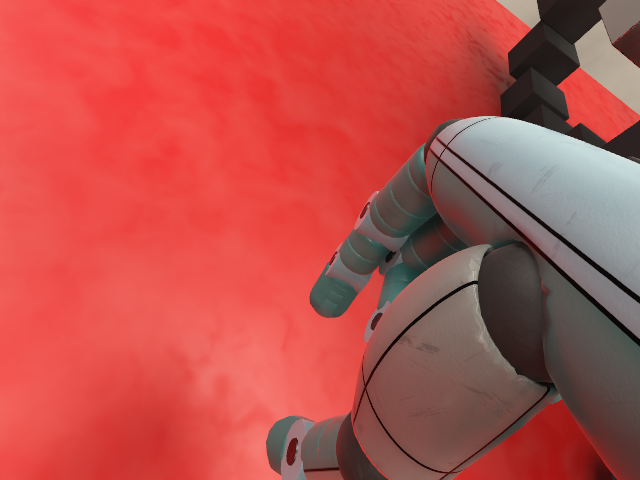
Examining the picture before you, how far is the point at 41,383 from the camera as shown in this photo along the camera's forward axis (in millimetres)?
250

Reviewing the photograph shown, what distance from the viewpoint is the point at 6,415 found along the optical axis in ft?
0.775

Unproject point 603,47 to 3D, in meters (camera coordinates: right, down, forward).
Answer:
(1.767, -1.200, 2.973)

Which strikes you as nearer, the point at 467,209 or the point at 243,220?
the point at 467,209

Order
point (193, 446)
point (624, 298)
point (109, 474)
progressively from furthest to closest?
1. point (193, 446)
2. point (109, 474)
3. point (624, 298)

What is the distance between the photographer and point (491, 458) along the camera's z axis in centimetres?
37.6

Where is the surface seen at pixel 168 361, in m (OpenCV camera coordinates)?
(-0.092, 0.074, 0.289)

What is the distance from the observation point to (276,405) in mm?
309

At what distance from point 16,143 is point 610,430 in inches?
13.86

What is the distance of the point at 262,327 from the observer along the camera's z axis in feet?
1.091

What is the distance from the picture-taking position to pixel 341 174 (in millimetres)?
459

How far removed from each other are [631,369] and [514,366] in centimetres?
2.5

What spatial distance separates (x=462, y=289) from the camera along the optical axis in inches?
3.44

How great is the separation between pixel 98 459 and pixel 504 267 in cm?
24.3

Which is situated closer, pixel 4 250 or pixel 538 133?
pixel 538 133

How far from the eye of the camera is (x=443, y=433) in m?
0.093

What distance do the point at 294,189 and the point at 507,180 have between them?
32.7 cm

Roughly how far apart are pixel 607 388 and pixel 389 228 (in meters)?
0.119

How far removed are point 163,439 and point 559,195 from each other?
0.253 m

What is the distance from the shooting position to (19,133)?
31.4 cm

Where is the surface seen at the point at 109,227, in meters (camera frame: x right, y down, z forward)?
(-0.138, -0.008, 0.313)

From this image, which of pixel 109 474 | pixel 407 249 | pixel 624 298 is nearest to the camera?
pixel 624 298

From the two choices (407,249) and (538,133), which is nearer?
(538,133)
